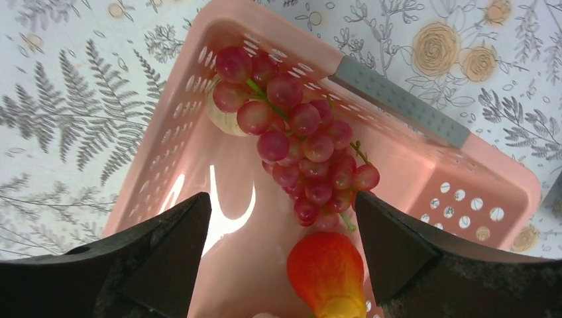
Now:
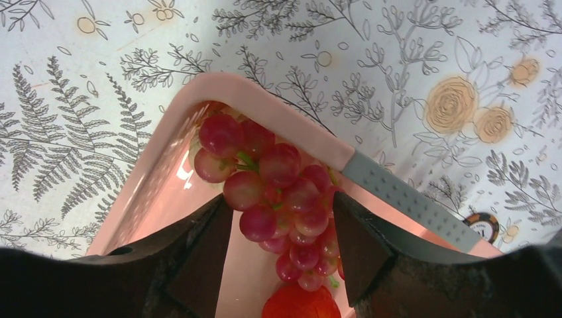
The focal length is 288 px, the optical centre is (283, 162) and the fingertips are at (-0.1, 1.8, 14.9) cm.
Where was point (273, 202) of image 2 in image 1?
[283, 130]
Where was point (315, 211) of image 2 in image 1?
[321, 135]
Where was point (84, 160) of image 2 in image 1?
[118, 129]
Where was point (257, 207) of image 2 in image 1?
[269, 130]
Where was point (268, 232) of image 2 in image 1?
[282, 152]
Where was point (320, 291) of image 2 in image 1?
[339, 235]
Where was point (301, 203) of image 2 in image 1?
[306, 123]
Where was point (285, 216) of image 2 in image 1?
[296, 146]
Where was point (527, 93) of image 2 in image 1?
[505, 31]
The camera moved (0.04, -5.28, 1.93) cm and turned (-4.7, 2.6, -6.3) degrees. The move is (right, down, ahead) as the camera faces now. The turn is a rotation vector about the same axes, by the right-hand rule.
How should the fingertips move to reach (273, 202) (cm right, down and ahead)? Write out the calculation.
Match in image 1: (283, 130)
Lens distortion: small
Without the rotation = (283, 130) rotated by (4.7, -2.6, 6.3) degrees = (275, 105)
Parallax in y = 105 - 202 = -97 px
Pixels from centre = 105 - 162 = -57 px
Depth = (focal length × move down - pixels from centre × move ahead) / parallax = (288 × (-5.28) - (-57) × 1.93) / (-97) = (-1520.64 - (-110.01)) / (-97) = -1410.63 / (-97) = 14.5 cm
Right of the camera = (x - centre x) × depth / focal length = (273 - 283) × 14.5 / 288 = -0.5 cm
Down from the camera = (y - centre y) × depth / focal length = (202 - 162) × 14.5 / 288 = 2.0 cm
From the fingertips = (right, down, depth) - fingertips = (-0.5, 2.0, 14.5) - (-0.1, 1.8, 14.9) = (-0.4, 0.2, -0.4) cm
Is that point where the fingertips would close? yes
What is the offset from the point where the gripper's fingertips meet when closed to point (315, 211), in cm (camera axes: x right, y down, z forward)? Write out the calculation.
Match in image 1: (321, 135)
Lens distortion: small
Without the rotation = (321, 135) rotated by (4.7, -2.6, 6.3) degrees = (312, 115)
Parallax in y = 115 - 211 = -96 px
Pixels from centre = 115 - 162 = -47 px
Depth = (focal length × move down - pixels from centre × move ahead) / parallax = (288 × (-5.28) - (-47) × 1.93) / (-96) = (-1520.64 - (-90.71)) / (-96) = -1429.93 / (-96) = 14.9 cm
Right of the camera = (x - centre x) × depth / focal length = (315 - 283) × 14.9 / 288 = 1.7 cm
Down from the camera = (y - centre y) × depth / focal length = (211 - 162) × 14.9 / 288 = 2.5 cm
From the fingertips = (right, down, depth) - fingertips = (1.7, 2.5, 14.9) - (-0.1, 1.8, 14.9) = (1.8, 0.7, 0.0) cm
Is that point where the fingertips would close? yes
